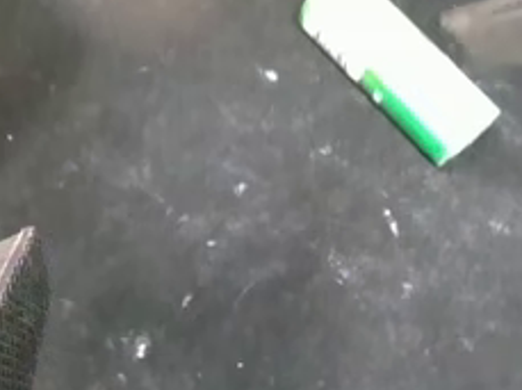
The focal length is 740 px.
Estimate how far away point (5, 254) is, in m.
0.113
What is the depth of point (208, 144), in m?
0.268
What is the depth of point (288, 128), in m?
0.277
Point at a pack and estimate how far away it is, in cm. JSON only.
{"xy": [400, 67], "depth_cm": 27.6}
